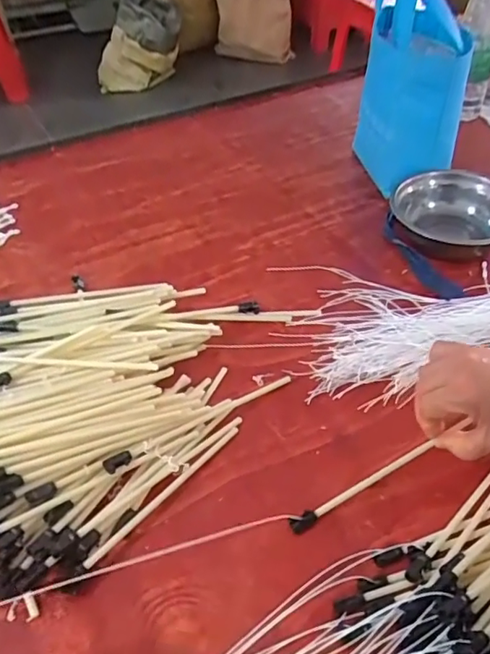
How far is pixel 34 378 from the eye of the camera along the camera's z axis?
0.52m

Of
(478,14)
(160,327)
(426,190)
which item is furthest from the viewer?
(478,14)

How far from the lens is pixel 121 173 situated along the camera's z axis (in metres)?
0.88

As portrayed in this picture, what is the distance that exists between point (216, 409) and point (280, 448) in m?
0.07

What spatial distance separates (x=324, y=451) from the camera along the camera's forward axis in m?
0.50

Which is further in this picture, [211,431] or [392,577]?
[211,431]

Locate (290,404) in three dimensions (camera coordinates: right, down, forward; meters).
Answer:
(0.045, 0.076, 0.535)

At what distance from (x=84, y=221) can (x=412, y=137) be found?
1.511 feet

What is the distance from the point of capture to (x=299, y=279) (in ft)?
2.23

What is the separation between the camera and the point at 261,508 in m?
0.46

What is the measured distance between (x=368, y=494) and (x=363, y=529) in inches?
1.30

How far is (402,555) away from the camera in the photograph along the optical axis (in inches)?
16.18

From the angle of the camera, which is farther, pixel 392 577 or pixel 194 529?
pixel 194 529

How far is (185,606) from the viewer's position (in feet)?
1.32

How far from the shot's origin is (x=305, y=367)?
0.56 metres

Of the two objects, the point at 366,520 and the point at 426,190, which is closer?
the point at 366,520

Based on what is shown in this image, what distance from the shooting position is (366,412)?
52.1cm

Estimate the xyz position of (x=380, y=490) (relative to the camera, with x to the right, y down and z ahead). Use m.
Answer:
(0.118, 0.143, 0.464)

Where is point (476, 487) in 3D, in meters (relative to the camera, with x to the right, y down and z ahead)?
(0.198, 0.138, 0.449)

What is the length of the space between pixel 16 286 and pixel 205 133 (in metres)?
0.42

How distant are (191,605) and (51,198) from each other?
2.005 feet

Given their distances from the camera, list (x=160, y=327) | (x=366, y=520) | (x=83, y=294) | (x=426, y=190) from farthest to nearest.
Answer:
(x=426, y=190) > (x=83, y=294) > (x=160, y=327) > (x=366, y=520)

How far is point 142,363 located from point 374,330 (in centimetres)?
24.7
